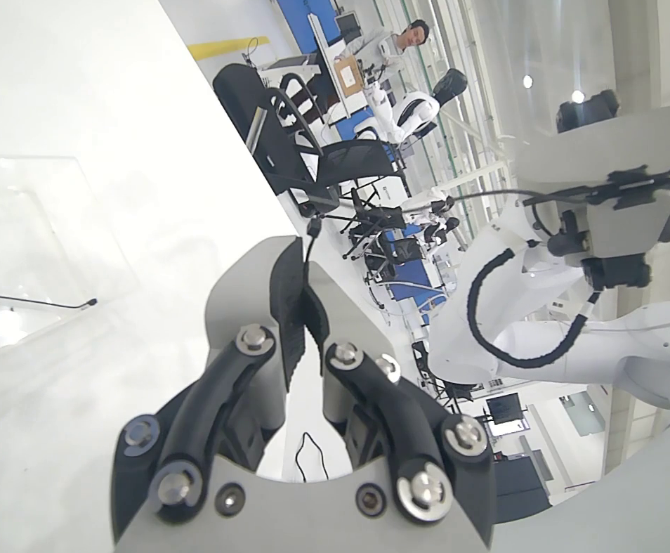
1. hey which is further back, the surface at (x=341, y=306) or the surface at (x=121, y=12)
surface at (x=121, y=12)
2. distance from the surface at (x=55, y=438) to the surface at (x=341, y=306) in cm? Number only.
18.4
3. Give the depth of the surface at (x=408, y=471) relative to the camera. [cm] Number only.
6.3
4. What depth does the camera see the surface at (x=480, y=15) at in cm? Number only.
434.3
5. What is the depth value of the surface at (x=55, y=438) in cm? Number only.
16.6
